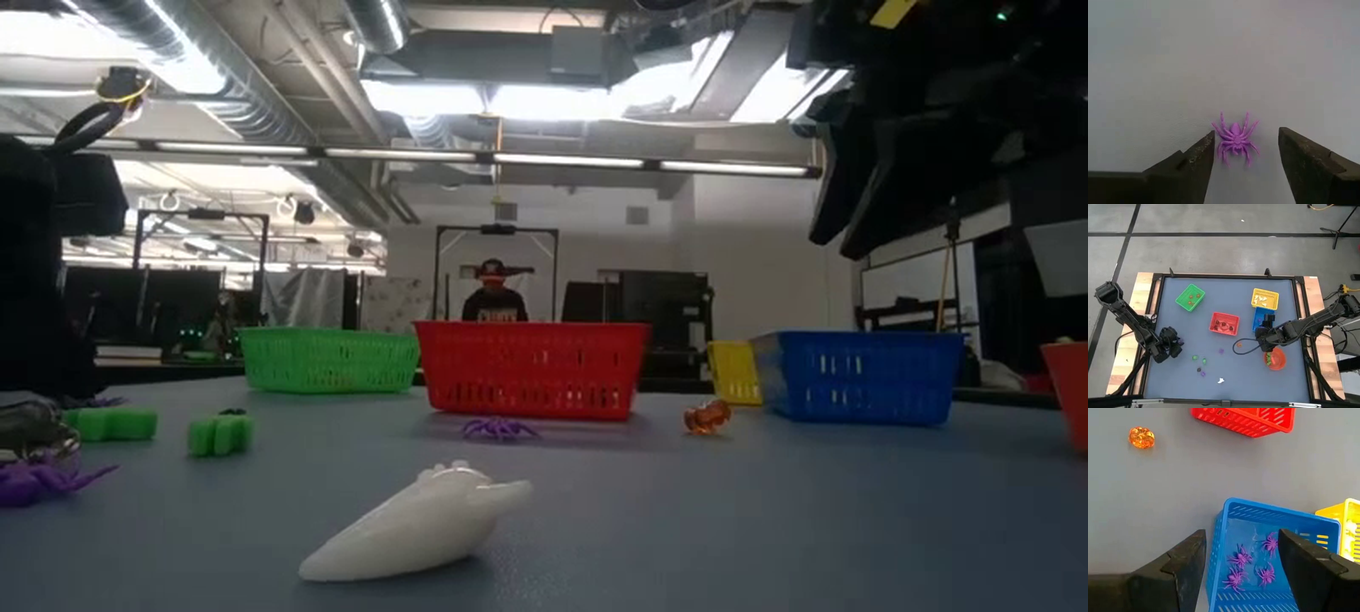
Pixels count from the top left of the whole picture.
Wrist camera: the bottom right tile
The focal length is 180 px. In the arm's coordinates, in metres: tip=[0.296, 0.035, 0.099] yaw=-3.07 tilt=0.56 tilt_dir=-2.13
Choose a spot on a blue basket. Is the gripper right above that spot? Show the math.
Blue basket: pixel (1274, 518)
Spot straight below the gripper: (1200, 533)
Offset right in the image ≈ 0.083 m
Offset up in the image ≈ 0.017 m
Image right, in the arm's axes = (cos(yaw), sin(yaw)) = (cos(-3.07), sin(-3.07)) = (-0.997, -0.072)
Image up, in the arm's axes = (-sin(yaw), cos(yaw)) = (0.072, -0.997)
Move = offset right × image right + offset up × image up = 0.083 × (-0.997, -0.072) + 0.017 × (0.072, -0.997) = (-0.082, -0.023) m
New position = tip + move = (0.296, 0.035) + (-0.082, -0.023) = (0.214, 0.012) m
Length of the move = √((-0.082)² + (-0.023)²) = 0.085 m
Lined up (within 0.02 m)? 0.085 ≥ 0.02, so no
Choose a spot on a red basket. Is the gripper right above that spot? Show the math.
Red basket: pixel (1243, 419)
Spot straight below the gripper: (1200, 533)
Offset right in the image ≈ 0.036 m
Offset up in the image ≈ 0.119 m
Image right, in the arm's axes = (cos(yaw), sin(yaw)) = (cos(-3.07), sin(-3.07)) = (-0.997, -0.072)
Image up, in the arm's axes = (-sin(yaw), cos(yaw)) = (0.072, -0.997)
Move = offset right × image right + offset up × image up = 0.036 × (-0.997, -0.072) + 0.119 × (0.072, -0.997) = (-0.027, -0.121) m
New position = tip + move = (0.296, 0.035) + (-0.027, -0.121) = (0.269, -0.086) m
Length of the move = √((-0.027)² + (-0.121)²) = 0.124 m
Lined up (within 0.02 m)? 0.124 ≥ 0.02, so no
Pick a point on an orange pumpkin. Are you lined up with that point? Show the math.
Orange pumpkin: pixel (1141, 437)
Spot straight below the gripper: (1200, 533)
Offset right in the image ≈ -0.063 m
Offset up in the image ≈ 0.095 m
Image right, in the arm's axes = (cos(yaw), sin(yaw)) = (cos(-3.07), sin(-3.07)) = (-0.997, -0.072)
Image up, in the arm's axes = (-sin(yaw), cos(yaw)) = (0.072, -0.997)
Move = offset right × image right + offset up × image up = -0.063 × (-0.997, -0.072) + 0.095 × (0.072, -0.997) = (0.070, -0.090) m
New position = tip + move = (0.296, 0.035) + (0.070, -0.090) = (0.366, -0.055) m
Length of the move = √(0.070² + (-0.090)²) = 0.114 m
Lined up (within 0.02 m)? 0.114 ≥ 0.02, so no
